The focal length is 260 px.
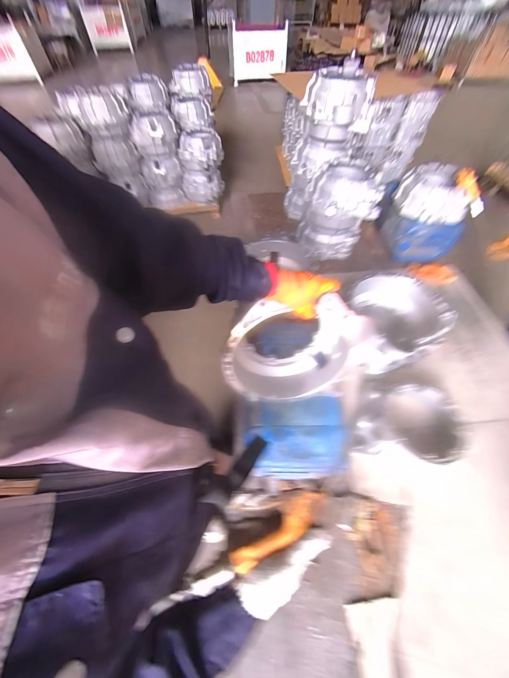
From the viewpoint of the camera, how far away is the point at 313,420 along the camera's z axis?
68.5cm

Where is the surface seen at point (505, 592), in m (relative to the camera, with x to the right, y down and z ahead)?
(0.663, 0.671, 0.677)

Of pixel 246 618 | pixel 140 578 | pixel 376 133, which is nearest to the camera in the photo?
pixel 140 578

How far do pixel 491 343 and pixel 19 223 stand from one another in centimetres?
151.4

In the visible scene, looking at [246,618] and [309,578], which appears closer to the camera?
[246,618]

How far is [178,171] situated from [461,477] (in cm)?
279.4

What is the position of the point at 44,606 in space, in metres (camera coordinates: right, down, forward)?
(-0.116, 0.148, 0.142)

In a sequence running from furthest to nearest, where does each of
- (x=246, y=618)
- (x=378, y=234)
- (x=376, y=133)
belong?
(x=376, y=133) > (x=378, y=234) > (x=246, y=618)

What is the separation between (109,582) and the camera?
17.0cm

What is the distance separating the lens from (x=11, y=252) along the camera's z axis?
0.524 ft

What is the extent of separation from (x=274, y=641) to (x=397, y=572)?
36.6cm

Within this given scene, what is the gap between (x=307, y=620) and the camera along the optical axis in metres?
0.658

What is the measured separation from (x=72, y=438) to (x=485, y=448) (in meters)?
1.156

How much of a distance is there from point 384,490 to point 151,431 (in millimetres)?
921

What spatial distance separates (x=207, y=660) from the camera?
244mm

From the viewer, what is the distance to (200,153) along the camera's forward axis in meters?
2.139

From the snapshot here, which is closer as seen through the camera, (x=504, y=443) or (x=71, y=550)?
(x=71, y=550)

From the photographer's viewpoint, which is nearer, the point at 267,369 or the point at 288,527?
the point at 288,527

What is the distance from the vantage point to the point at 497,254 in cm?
97.7

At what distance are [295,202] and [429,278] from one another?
2.978ft

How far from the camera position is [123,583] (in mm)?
178

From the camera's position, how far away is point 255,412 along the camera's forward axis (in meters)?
0.707

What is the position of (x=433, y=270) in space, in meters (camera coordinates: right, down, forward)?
(0.908, -0.346, 1.298)
